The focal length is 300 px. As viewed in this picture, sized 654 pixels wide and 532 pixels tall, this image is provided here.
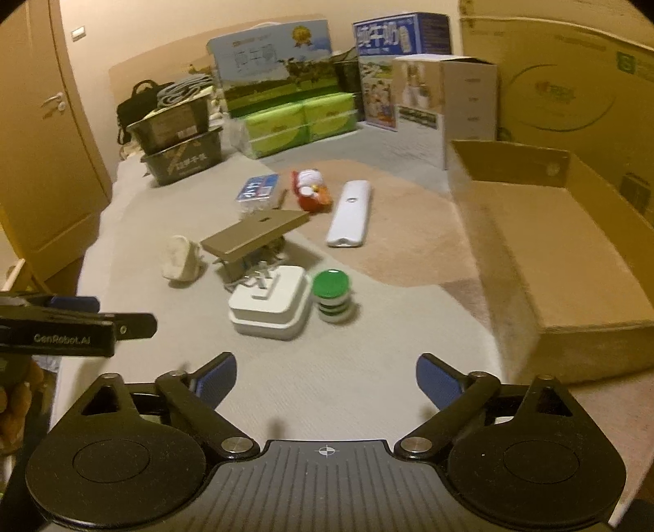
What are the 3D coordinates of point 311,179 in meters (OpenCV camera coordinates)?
(-0.018, -0.134, 0.380)

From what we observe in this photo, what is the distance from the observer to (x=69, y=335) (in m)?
0.14

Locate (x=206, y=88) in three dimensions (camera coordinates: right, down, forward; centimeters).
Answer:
(-49.9, -81.8, 102.6)

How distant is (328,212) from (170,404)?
1.099ft

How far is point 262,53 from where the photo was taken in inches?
20.10

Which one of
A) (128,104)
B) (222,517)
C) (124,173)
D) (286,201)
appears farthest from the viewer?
(128,104)

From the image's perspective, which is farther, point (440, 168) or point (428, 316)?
point (440, 168)

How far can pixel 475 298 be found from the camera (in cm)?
24.1

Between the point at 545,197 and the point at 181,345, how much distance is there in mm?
484

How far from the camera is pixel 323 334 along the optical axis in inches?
9.46

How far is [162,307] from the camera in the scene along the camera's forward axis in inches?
11.50

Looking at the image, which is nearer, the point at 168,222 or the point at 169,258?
the point at 169,258

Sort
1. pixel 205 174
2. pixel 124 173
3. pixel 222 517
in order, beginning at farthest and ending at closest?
pixel 124 173 → pixel 205 174 → pixel 222 517

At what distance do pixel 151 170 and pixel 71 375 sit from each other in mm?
517

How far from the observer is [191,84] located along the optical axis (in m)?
0.99

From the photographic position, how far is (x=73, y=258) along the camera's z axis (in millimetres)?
1418

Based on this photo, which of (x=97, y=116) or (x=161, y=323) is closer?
(x=161, y=323)

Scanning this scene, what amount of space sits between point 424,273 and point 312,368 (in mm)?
136

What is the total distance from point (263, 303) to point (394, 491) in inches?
7.93

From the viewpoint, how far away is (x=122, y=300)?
12.37 inches

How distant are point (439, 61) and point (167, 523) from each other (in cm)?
49.4

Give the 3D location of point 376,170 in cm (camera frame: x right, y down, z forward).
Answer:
(8.1, -18.0, 46.2)

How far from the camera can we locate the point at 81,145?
116.9 cm
